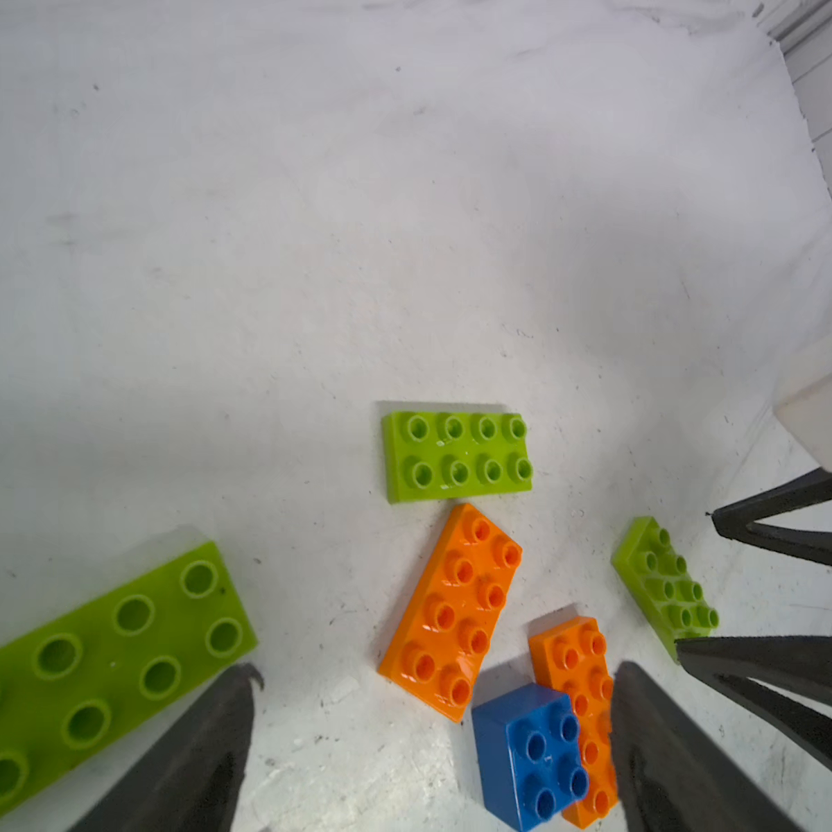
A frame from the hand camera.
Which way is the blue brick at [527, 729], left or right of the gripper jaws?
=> right
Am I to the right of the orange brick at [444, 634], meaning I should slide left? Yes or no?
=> no
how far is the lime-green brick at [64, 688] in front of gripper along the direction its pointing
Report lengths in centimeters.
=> 0.7 cm
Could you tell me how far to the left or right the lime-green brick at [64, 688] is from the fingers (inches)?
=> 3.1 in left
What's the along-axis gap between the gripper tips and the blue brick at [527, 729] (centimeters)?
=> 3.1 cm
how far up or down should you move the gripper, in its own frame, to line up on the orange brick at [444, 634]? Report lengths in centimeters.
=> 4.5 cm down
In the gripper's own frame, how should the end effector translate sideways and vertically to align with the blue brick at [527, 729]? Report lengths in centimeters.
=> 3.9 cm right, then 6.7 cm down
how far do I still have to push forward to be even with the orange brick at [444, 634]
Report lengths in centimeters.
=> 4.8 cm
